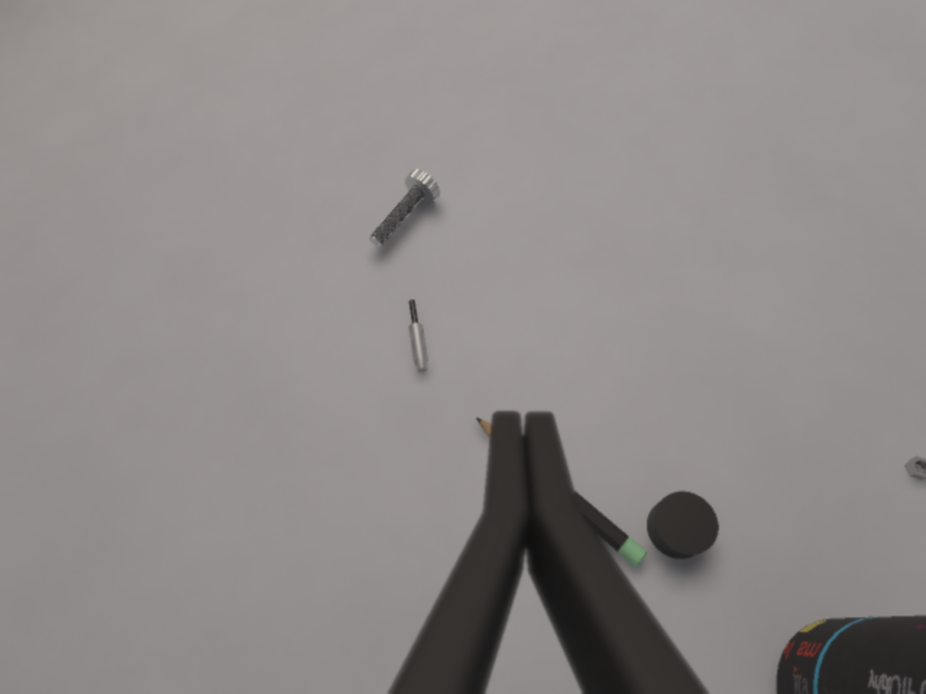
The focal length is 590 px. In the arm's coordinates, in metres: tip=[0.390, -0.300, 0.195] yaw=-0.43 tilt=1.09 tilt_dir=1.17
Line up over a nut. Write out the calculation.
Nut: pixel (913, 470)
Going straight down, the gripper lands at: (513, 555)
Error right in the picture ≈ 0.199 m
Error up in the picture ≈ 0.041 m
Picture right, in the arm's axes = (cos(yaw), sin(yaw)) = (cos(-0.43), sin(-0.43)) = (0.909, -0.417)
Picture up, in the arm's axes = (-sin(yaw), cos(yaw)) = (0.417, 0.909)
Move = error right × picture right + error up × picture up = 0.199 × (0.909, -0.417) + 0.041 × (0.417, 0.909) = (0.198, -0.046) m
Goal = tip + move = (0.390, -0.300) + (0.198, -0.046) = (0.588, -0.346) m
Distance to move = √(0.198² + (-0.046)²) = 0.203 m
Lined up before moving (within 0.02 m)? 0.203 ≥ 0.02, so no
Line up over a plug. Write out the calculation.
Plug: pixel (417, 340)
Going straight down, the gripper lands at: (513, 555)
Error right in the picture ≈ -0.052 m
Error up in the picture ≈ 0.117 m
Picture right, in the arm's axes = (cos(yaw), sin(yaw)) = (cos(-0.43), sin(-0.43)) = (0.909, -0.417)
Picture up, in the arm's axes = (-sin(yaw), cos(yaw)) = (0.417, 0.909)
Move = error right × picture right + error up × picture up = -0.052 × (0.909, -0.417) + 0.117 × (0.417, 0.909) = (0.002, 0.128) m
Goal = tip + move = (0.390, -0.300) + (0.002, 0.128) = (0.392, -0.172) m
Distance to move = √(0.002² + 0.128²) = 0.128 m
Lined up before moving (within 0.02 m)? 0.128 ≥ 0.02, so no
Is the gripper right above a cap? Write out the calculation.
Cap: pixel (682, 525)
Going straight down, the gripper lands at: (513, 555)
Error right in the picture ≈ 0.079 m
Error up in the picture ≈ 0.012 m
Picture right, in the arm's axes = (cos(yaw), sin(yaw)) = (cos(-0.43), sin(-0.43)) = (0.909, -0.417)
Picture up, in the arm's axes = (-sin(yaw), cos(yaw)) = (0.417, 0.909)
Move = error right × picture right + error up × picture up = 0.079 × (0.909, -0.417) + 0.012 × (0.417, 0.909) = (0.077, -0.022) m
Goal = tip + move = (0.390, -0.300) + (0.077, -0.022) = (0.467, -0.322) m
Distance to move = √(0.077² + (-0.022)²) = 0.080 m
Lined up (within 0.02 m)? 0.080 ≥ 0.02, so no
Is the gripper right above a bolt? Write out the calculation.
Bolt: pixel (417, 194)
Going straight down, the gripper lands at: (513, 555)
Error right in the picture ≈ -0.055 m
Error up in the picture ≈ 0.217 m
Picture right, in the arm's axes = (cos(yaw), sin(yaw)) = (cos(-0.43), sin(-0.43)) = (0.909, -0.417)
Picture up, in the arm's axes = (-sin(yaw), cos(yaw)) = (0.417, 0.909)
Move = error right × picture right + error up × picture up = -0.055 × (0.909, -0.417) + 0.217 × (0.417, 0.909) = (0.040, 0.220) m
Goal = tip + move = (0.390, -0.300) + (0.040, 0.220) = (0.430, -0.080) m
Distance to move = √(0.040² + 0.220²) = 0.224 m
Lined up (within 0.02 m)? 0.224 ≥ 0.02, so no
